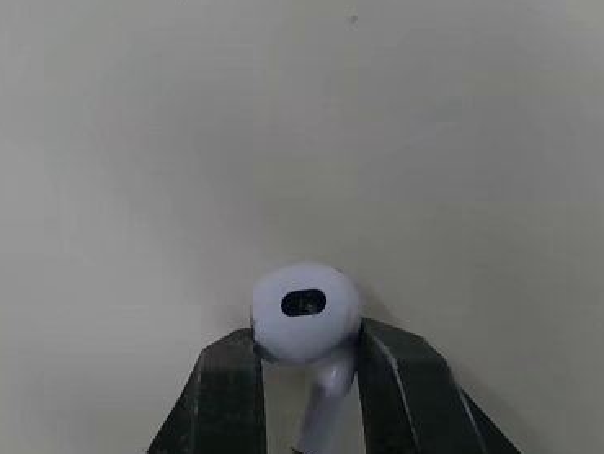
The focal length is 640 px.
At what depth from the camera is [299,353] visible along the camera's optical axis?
0.09 m

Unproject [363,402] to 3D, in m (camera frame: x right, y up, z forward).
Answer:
(0.008, -0.024, 0.087)

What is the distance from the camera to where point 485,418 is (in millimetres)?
73

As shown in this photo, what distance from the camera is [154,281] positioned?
0.357ft

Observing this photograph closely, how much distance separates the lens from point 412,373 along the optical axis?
0.08 meters

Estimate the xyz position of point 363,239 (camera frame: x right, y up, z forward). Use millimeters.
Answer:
(10, -2, 108)

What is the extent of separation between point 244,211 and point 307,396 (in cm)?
3.2

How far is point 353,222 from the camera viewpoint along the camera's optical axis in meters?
0.11

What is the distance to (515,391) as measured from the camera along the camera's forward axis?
0.11 metres

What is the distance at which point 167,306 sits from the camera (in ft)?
0.35

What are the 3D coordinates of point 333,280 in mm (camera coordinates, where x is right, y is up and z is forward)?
(5, -8, 100)

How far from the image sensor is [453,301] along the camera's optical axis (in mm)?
108

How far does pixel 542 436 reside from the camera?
10.7 cm

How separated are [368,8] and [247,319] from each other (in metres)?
0.06
